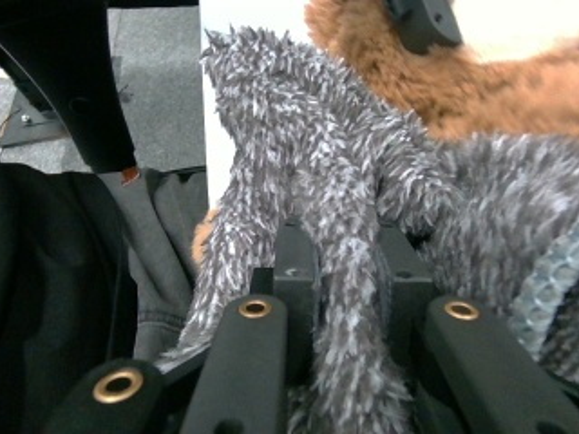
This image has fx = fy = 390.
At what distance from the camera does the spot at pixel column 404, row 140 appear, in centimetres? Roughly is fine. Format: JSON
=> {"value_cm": 12}
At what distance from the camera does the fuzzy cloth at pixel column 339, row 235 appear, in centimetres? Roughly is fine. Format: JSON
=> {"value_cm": 9}
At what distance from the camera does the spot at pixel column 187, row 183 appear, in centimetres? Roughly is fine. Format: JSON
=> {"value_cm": 40}
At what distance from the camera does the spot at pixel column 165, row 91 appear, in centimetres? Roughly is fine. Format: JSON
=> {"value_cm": 126}
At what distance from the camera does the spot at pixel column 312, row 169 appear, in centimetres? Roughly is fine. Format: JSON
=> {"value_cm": 11}
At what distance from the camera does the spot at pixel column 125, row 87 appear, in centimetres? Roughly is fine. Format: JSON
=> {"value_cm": 129}
